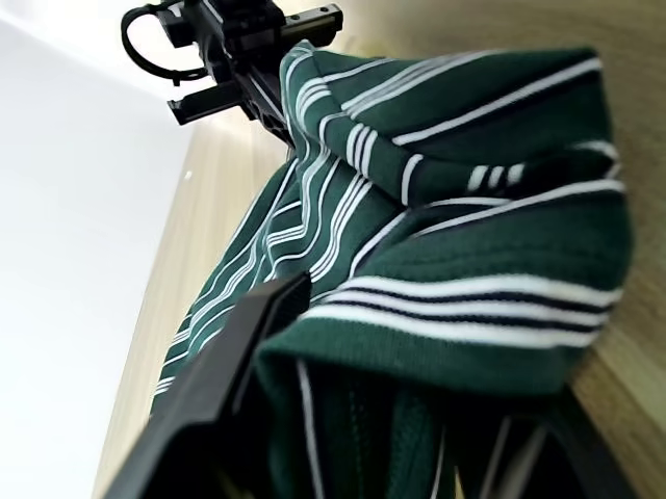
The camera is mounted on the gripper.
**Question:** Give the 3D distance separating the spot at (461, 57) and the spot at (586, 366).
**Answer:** 3.5 in.

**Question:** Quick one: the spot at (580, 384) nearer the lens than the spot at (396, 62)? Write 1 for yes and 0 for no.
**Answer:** 1

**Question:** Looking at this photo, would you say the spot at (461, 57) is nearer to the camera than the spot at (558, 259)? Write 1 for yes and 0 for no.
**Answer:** 0

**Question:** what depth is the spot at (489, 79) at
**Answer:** 3.1 in.

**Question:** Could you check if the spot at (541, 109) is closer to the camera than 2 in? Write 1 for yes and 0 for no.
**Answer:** 0

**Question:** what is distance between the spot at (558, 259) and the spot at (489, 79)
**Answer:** 1.9 in.

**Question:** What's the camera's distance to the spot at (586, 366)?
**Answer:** 3.1 in.

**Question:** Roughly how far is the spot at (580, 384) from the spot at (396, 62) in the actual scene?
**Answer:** 4.6 in.

